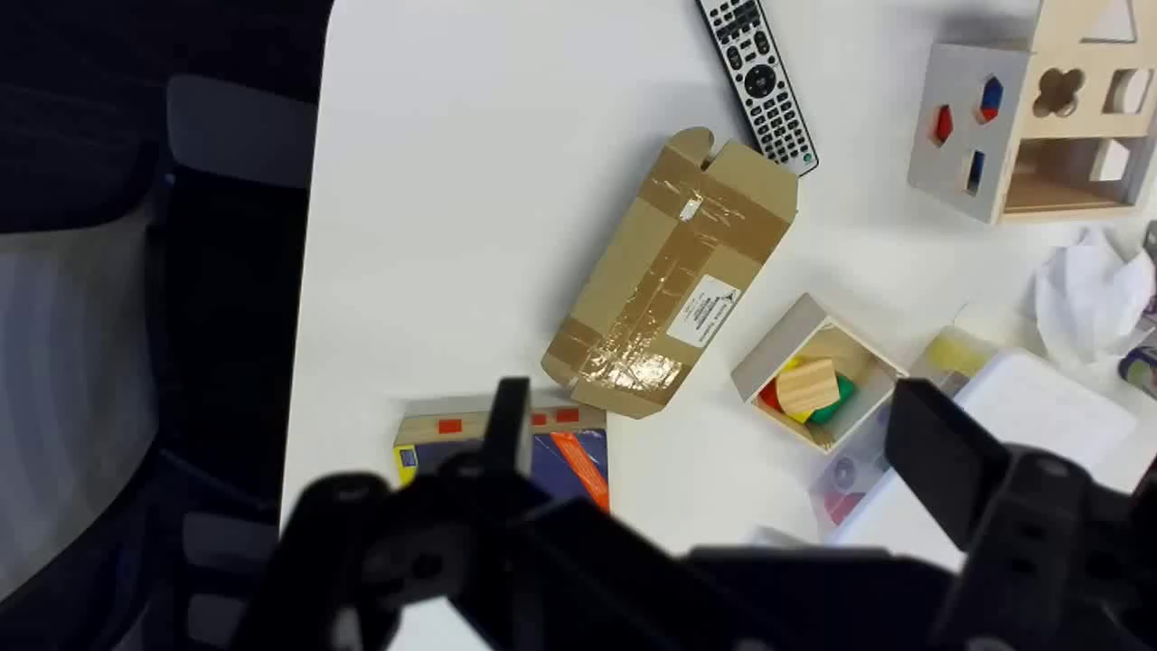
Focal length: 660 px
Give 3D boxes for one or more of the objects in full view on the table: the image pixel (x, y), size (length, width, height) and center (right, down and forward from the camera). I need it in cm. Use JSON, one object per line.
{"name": "brown cardboard box", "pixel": [697, 232], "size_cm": [29.9, 14.9, 6.9], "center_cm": [8.9, -4.9, 68.7]}

